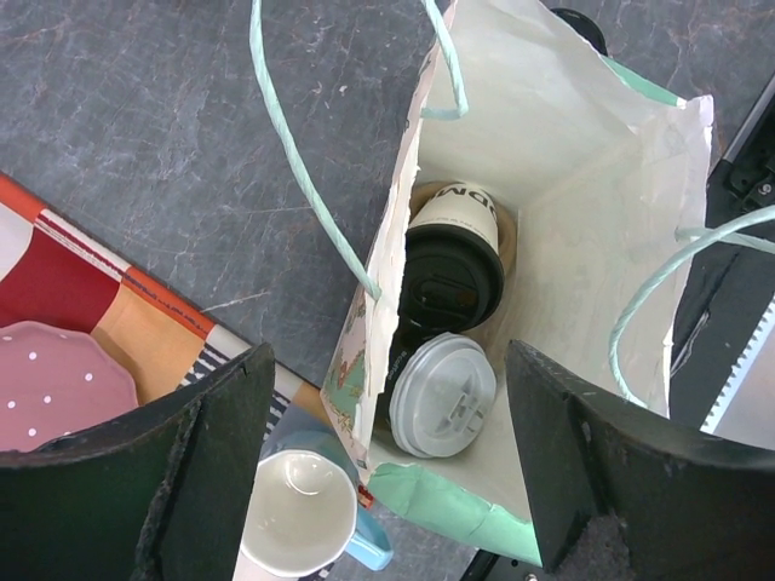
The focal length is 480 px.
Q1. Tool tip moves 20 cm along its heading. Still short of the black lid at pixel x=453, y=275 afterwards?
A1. Nope.

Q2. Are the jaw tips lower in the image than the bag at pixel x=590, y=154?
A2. Yep.

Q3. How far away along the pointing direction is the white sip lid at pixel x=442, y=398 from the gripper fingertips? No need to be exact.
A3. Approx. 7 cm.

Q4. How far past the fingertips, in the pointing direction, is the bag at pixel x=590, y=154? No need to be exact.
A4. Approx. 15 cm.

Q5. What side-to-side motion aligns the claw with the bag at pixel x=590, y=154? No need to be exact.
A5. 12 cm right.

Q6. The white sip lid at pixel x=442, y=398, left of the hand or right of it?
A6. Right.

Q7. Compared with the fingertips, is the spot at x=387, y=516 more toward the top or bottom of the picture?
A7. Bottom.

